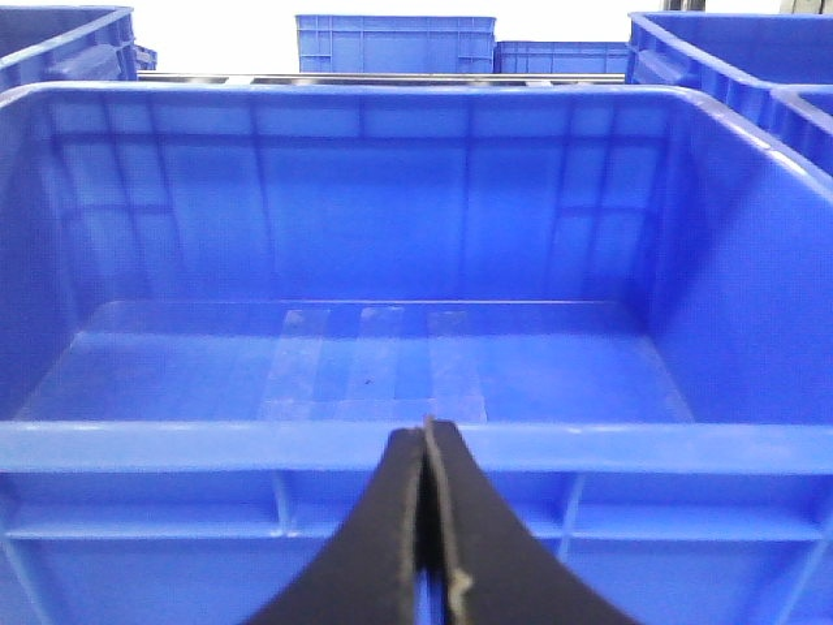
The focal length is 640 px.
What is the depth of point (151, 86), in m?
0.41
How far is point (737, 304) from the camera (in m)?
0.34
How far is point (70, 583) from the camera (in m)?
0.17
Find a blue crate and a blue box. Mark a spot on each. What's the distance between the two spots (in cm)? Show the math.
Blue crate: at (342, 44), depth ≈ 142.1 cm
Blue box: at (695, 55), depth ≈ 52.4 cm
Gap in the image plane ≈ 52.6 cm
Depth gap = 142.1 - 52.4 = 89.7 cm
Distance = √(gap in the image plane² + depth gap²) = √(52.6² + 89.7²) = 104.0 cm
